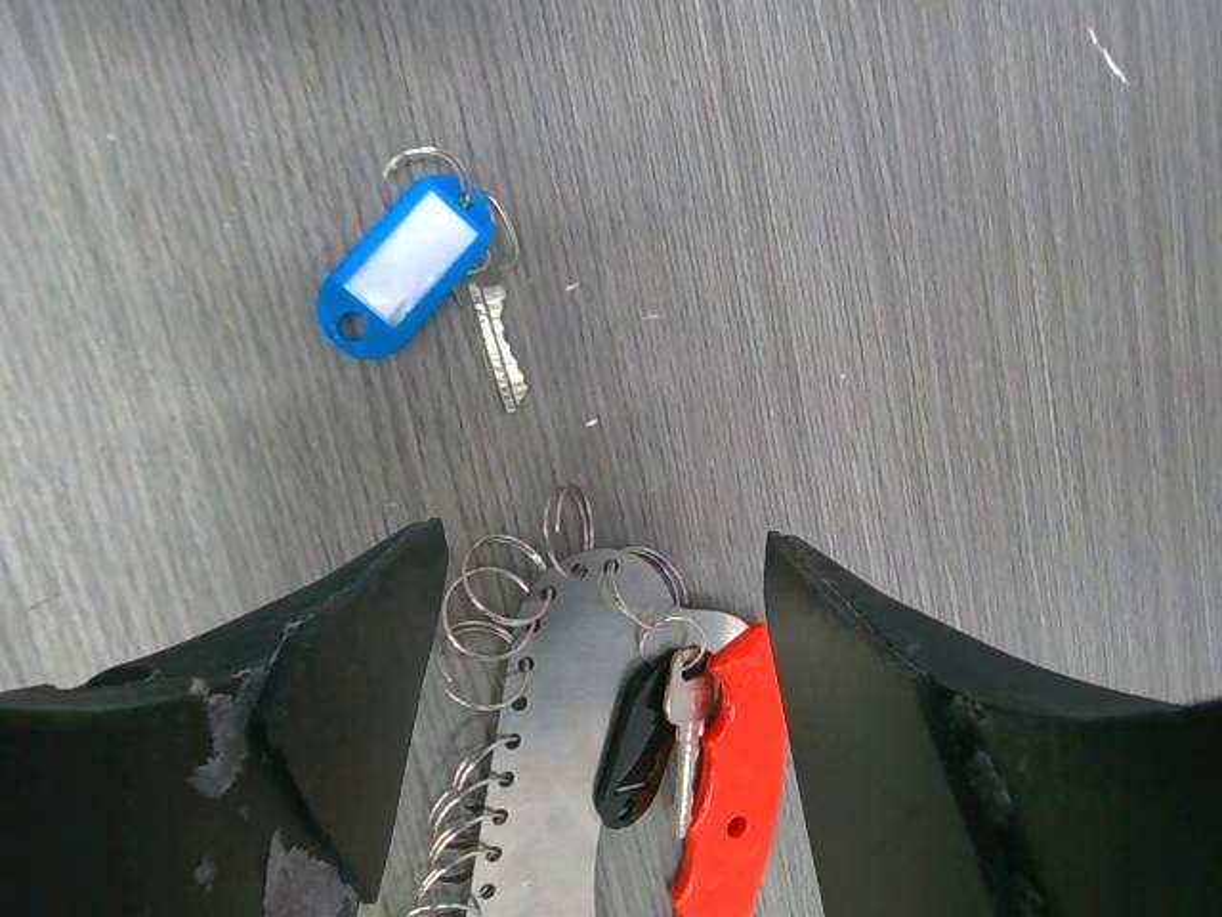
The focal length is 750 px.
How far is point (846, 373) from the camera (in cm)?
21.9
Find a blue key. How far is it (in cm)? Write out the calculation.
Pixel: (430, 239)
Endpoints: (335, 345), (476, 189)
Size in the image = √((476 − 335)² + (345 − 189)²) = 210 px
Real size ≈ 4.8 cm
Depth = focal length × real size ÷ size in the image = 750 × 4.8 ÷ 210 = 17.1 cm
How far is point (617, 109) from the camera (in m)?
0.19
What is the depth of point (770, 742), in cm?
21.3
